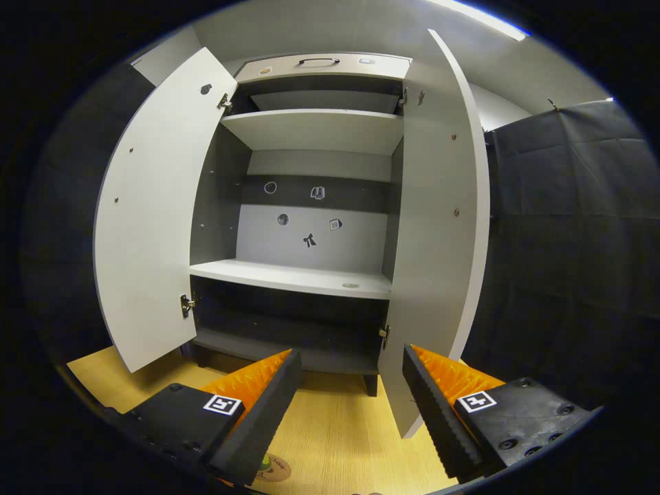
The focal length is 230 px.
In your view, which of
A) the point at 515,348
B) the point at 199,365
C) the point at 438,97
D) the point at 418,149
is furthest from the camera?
the point at 515,348

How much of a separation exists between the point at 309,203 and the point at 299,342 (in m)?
0.46

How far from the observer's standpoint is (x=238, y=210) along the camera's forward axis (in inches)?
25.85

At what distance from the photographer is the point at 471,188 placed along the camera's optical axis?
0.16 m

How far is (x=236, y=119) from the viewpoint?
43.9 cm

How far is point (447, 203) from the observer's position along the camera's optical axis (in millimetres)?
212

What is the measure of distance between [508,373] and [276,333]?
3.438 ft

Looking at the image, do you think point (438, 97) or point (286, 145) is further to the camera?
point (286, 145)

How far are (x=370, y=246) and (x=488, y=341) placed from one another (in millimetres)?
854

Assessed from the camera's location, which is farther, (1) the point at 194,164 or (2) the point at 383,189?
(2) the point at 383,189

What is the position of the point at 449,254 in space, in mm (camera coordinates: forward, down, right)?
(199, 7, 122)

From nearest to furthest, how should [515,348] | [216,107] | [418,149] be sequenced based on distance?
1. [418,149]
2. [216,107]
3. [515,348]

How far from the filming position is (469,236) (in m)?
0.16

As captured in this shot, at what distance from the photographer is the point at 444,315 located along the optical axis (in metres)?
0.19

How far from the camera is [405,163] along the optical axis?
15.12 inches

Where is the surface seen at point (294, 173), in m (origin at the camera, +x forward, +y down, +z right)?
(0.644, -0.262, -0.114)

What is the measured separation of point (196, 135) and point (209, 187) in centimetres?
16.3

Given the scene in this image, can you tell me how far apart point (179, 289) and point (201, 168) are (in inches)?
12.39

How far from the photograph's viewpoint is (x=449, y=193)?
0.682 feet

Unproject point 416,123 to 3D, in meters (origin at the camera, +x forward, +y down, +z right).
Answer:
(0.315, -0.258, 0.150)

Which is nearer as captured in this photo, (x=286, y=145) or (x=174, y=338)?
(x=174, y=338)

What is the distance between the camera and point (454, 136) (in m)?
0.19

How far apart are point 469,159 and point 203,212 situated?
548mm
